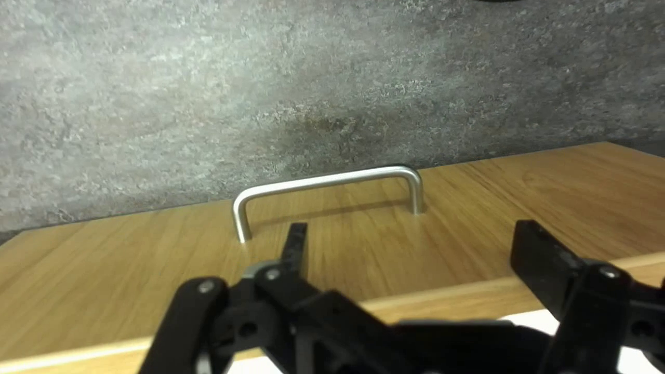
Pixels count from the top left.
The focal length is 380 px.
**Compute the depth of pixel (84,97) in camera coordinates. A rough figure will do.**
36 inches

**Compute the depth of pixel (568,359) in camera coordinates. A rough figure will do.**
3 inches

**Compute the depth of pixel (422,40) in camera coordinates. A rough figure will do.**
37 inches

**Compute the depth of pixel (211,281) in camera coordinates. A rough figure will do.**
4 inches

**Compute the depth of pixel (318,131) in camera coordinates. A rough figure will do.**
38 inches

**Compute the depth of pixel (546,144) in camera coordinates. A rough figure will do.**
41 inches

